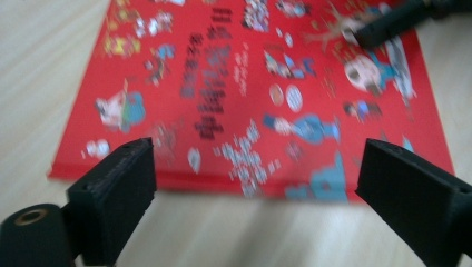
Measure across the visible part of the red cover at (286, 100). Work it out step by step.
Actual size ~ 24.7 cm
Endpoints: (76, 100), (433, 100)
Size in pixels = 433 - 76 = 357 px
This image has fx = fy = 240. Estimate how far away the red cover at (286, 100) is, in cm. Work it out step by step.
Distance from the camera = focal length * actual size / size in pixels = 240 * 24.7 / 357 = 16.6 cm
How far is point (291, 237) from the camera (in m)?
0.143
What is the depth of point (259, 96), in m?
0.165
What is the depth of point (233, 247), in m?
0.140
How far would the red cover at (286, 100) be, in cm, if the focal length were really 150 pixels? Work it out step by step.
Distance from the camera = focal length * actual size / size in pixels = 150 * 24.7 / 357 = 10.4 cm
